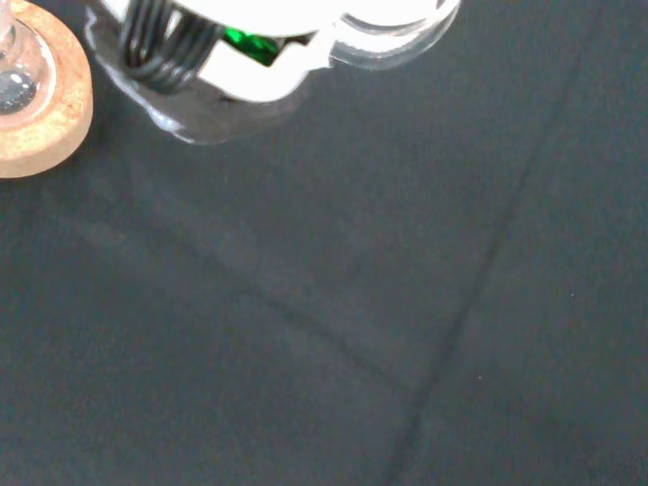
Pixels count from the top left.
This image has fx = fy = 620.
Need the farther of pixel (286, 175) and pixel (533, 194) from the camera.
pixel (533, 194)
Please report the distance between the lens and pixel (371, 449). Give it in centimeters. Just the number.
33.0
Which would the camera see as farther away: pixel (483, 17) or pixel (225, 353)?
pixel (483, 17)
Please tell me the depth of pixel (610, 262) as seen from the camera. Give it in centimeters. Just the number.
41.0
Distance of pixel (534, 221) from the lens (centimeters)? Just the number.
39.5
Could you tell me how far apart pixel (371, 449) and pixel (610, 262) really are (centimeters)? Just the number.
20.5
